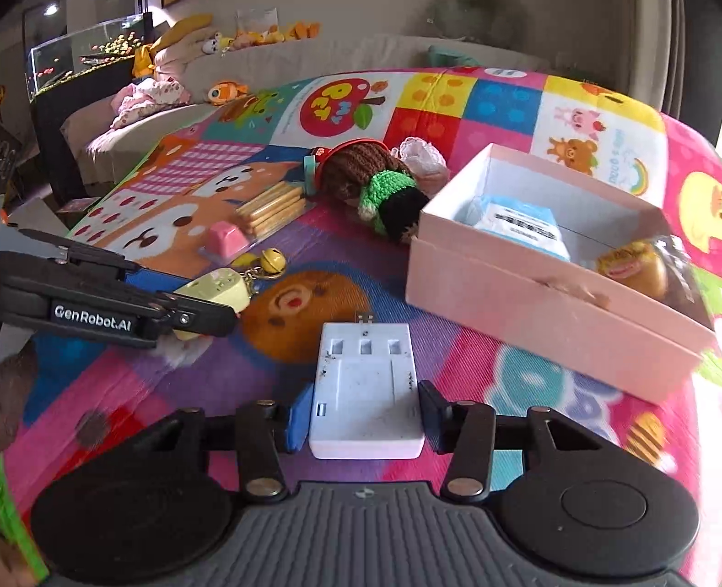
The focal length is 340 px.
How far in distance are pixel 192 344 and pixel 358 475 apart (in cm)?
13.4

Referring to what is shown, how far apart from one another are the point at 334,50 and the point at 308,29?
0.32 meters

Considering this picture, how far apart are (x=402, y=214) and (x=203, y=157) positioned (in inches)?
17.99

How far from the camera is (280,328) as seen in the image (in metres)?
0.21

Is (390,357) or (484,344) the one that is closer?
(390,357)

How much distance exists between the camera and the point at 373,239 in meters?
0.29

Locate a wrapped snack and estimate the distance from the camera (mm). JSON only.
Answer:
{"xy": [634, 267], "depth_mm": 172}

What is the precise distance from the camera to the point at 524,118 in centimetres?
37.9

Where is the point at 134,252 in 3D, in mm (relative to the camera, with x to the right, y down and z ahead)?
(-224, -43, 282)

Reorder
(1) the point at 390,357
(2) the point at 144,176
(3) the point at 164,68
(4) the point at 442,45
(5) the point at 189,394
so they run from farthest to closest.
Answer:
(3) the point at 164,68, (4) the point at 442,45, (2) the point at 144,176, (5) the point at 189,394, (1) the point at 390,357

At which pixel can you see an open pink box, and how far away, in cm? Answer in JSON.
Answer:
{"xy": [542, 290], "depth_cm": 16.6}

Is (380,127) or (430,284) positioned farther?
(380,127)

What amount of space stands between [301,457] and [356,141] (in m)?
0.26

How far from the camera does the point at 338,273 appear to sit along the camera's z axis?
0.835 ft

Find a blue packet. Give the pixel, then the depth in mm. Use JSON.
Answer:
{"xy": [519, 223], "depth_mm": 225}

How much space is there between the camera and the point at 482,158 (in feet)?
0.94

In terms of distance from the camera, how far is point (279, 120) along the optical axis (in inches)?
20.70

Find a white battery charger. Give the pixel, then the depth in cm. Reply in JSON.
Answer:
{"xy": [365, 386], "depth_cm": 13.1}

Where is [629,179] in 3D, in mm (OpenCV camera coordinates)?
(347, -153, 323)

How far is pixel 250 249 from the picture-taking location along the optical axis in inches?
11.00

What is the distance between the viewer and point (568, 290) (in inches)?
6.19
